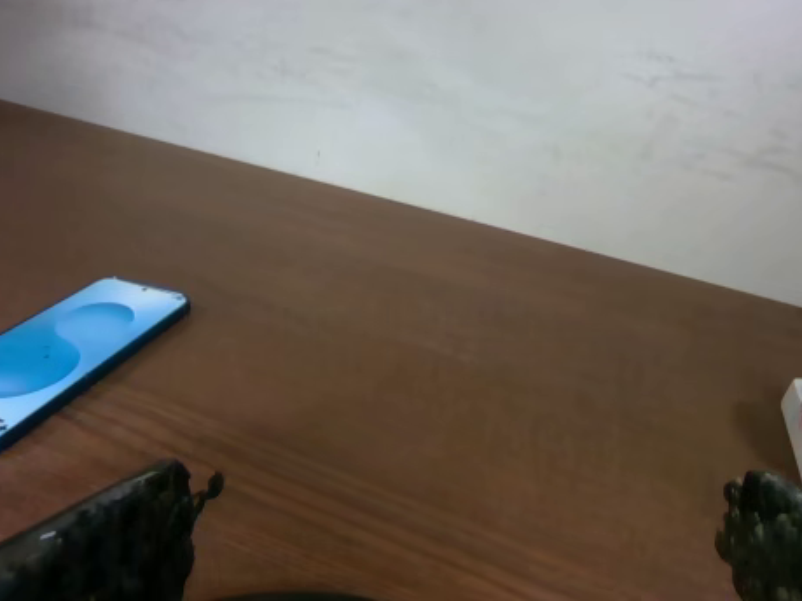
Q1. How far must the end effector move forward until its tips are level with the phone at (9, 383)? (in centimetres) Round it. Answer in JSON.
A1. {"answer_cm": 19}

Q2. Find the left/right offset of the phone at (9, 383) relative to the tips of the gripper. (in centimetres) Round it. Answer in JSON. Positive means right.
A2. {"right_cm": -26}

